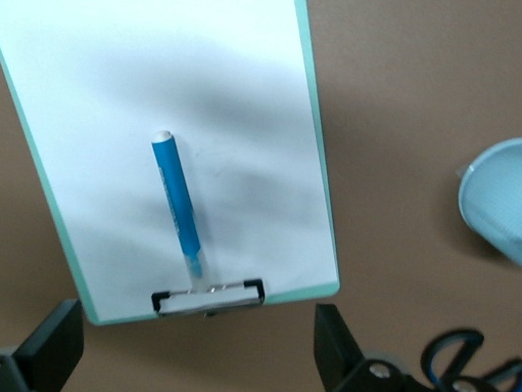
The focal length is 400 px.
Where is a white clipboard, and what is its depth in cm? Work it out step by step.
Pixel: (104, 44)
Endpoints: (23, 131), (316, 96)
Size in the image = sqrt((316 - 23)^2 + (131 - 96)^2) = 295 px
Actual size: about 22.3 cm
Distance = focal length * actual size / size in the image = 400 * 22.3 / 295 = 30.2 cm
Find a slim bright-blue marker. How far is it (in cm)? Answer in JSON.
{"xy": [177, 203], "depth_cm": 29.8}
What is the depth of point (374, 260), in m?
0.32
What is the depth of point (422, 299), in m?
0.33
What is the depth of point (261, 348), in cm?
35.3
